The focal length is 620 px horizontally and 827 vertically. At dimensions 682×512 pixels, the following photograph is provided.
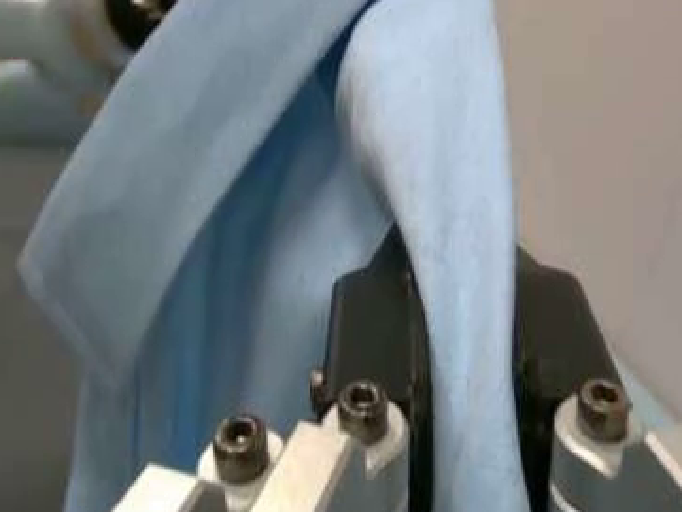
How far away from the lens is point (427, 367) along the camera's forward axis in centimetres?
10.5

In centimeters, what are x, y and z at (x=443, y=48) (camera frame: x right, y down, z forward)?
(2.2, -3.3, 13.0)

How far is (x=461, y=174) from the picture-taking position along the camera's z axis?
119 millimetres

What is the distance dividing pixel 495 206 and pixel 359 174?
0.039m

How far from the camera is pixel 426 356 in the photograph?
0.106 metres

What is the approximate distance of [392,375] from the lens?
4.01 inches

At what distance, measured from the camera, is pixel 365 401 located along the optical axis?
95 mm

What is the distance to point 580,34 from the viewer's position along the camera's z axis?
755 mm

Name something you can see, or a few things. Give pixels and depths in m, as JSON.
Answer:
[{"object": "cloth", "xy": [427, 136], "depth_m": 0.124}]

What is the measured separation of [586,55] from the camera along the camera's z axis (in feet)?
2.450

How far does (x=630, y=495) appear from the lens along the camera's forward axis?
8.0 cm

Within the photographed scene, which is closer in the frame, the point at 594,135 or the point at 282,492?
the point at 282,492

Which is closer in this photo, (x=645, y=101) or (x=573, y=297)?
(x=573, y=297)

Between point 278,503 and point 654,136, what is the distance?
0.710 meters

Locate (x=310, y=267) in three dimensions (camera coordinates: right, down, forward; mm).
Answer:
(-7, 2, 154)

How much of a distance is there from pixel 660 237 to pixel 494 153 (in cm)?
64.2

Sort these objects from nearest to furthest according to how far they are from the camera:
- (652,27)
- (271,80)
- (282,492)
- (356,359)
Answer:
1. (282,492)
2. (356,359)
3. (271,80)
4. (652,27)

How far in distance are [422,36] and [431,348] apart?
54 millimetres
